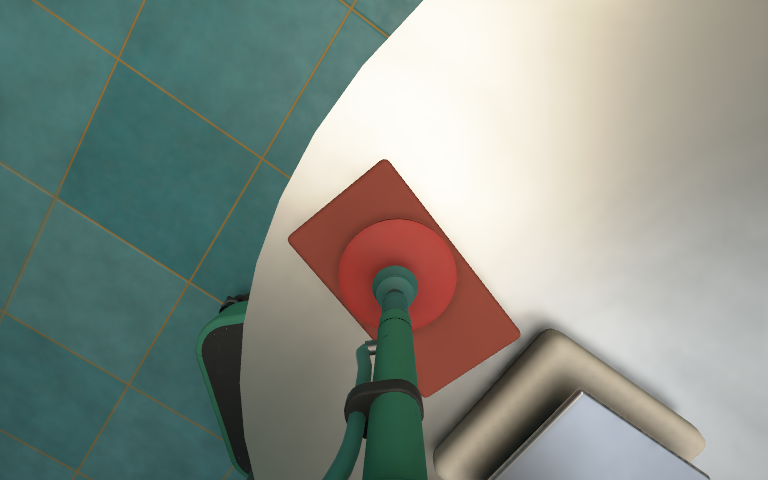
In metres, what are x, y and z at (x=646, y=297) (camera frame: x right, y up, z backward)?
(0.220, -0.048, -0.267)

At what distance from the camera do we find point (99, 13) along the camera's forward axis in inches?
36.27

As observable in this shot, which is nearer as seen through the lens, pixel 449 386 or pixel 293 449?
pixel 449 386

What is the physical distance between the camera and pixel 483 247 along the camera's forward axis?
0.263m

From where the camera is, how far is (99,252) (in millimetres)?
1082

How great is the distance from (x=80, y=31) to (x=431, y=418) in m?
1.370

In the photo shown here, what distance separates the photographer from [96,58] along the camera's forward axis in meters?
0.948

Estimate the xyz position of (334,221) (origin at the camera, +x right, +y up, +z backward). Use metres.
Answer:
(-0.037, 0.014, -0.240)

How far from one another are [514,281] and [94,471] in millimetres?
1866

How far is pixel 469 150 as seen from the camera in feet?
0.809

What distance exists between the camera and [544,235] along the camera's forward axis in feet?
0.849

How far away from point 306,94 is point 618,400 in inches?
38.83

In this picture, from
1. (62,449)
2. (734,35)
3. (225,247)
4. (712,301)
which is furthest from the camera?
(62,449)

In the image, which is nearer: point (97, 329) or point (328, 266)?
point (328, 266)

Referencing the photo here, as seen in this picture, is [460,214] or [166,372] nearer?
[460,214]

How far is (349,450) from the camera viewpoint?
96 mm

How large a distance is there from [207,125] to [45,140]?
528 mm

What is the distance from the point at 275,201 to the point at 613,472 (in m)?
0.986

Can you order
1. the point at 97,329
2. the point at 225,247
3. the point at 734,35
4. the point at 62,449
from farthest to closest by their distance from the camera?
1. the point at 62,449
2. the point at 97,329
3. the point at 225,247
4. the point at 734,35

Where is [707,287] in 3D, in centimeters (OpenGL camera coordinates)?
(26.7, -3.9, -26.4)

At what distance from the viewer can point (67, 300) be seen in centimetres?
112.5

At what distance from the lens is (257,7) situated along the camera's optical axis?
0.904 meters

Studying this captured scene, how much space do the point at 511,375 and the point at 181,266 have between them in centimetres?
113.8
